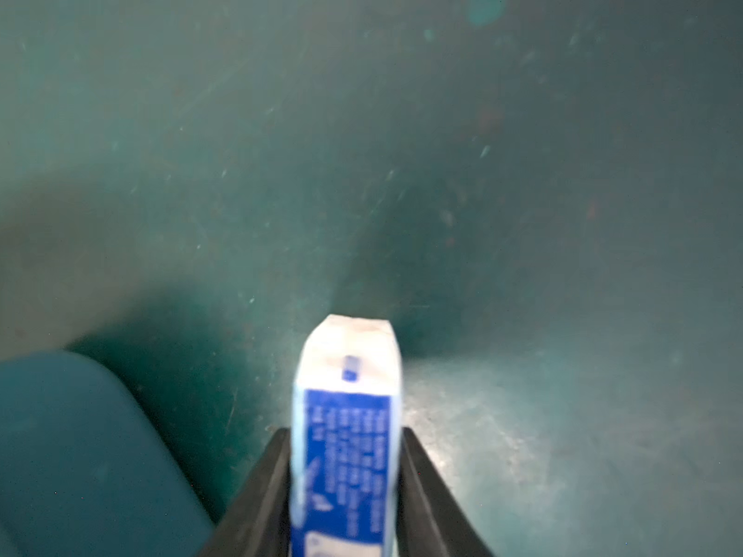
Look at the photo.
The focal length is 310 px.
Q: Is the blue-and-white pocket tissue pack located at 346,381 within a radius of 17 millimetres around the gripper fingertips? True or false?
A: False.
